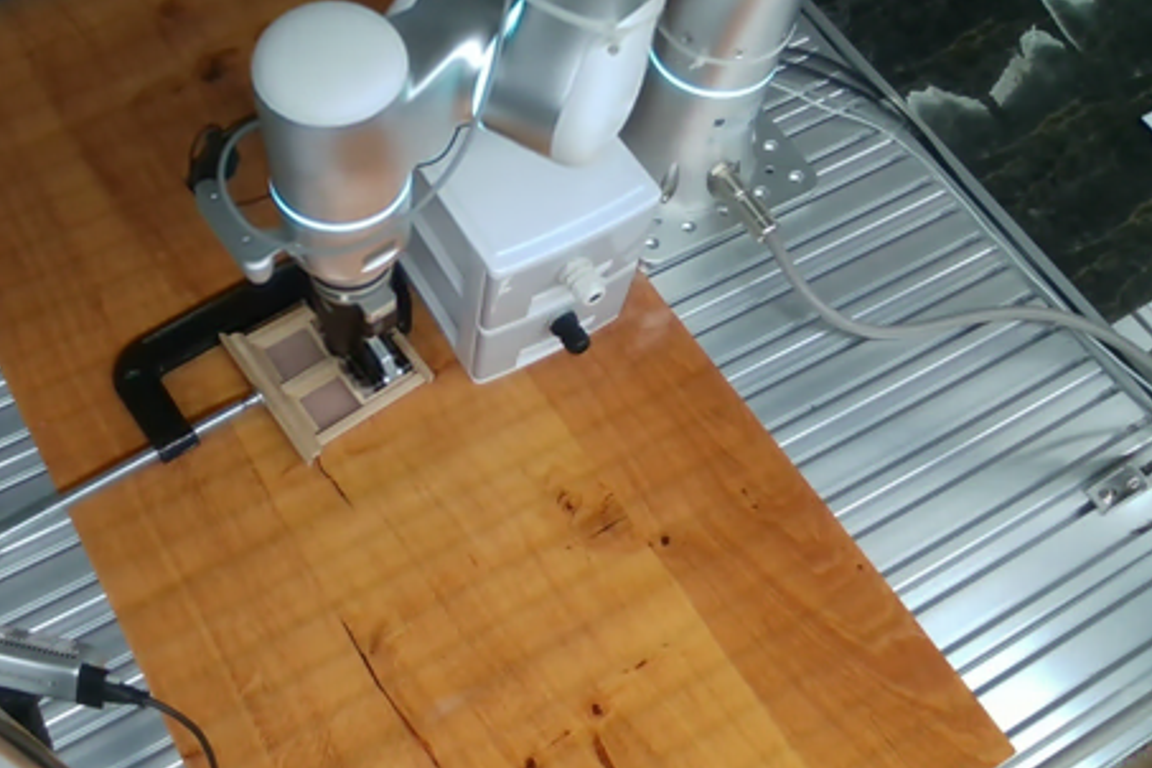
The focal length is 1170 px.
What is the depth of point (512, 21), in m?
0.749
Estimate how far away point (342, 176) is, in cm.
74.8
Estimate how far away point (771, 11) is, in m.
0.995
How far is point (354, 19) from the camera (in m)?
0.677
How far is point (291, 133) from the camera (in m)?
0.717
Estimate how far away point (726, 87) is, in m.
1.074
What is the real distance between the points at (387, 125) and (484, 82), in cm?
7.8
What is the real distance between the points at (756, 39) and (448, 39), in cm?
41.0
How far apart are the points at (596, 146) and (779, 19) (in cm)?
35.0
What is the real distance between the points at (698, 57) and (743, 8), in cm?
7.0
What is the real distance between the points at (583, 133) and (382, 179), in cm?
13.3
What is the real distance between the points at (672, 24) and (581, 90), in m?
0.364
